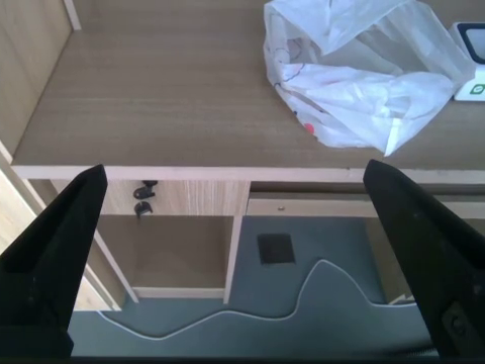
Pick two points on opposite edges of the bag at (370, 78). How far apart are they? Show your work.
Physical span ≈ 27.0 cm
Edges: (268, 78), (473, 78)
Span in pixels = 473 - 268 = 205 px
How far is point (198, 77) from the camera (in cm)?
52.7
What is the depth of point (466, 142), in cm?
45.1
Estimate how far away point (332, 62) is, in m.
0.530
